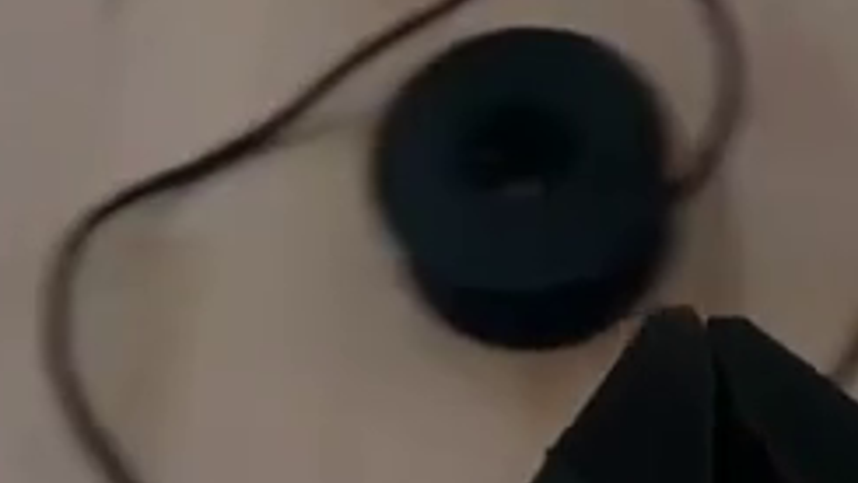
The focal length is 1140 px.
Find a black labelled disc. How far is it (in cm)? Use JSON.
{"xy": [516, 145], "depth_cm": 26.1}
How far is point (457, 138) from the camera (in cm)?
25.5
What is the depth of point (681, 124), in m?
0.292
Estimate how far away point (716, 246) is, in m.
0.273
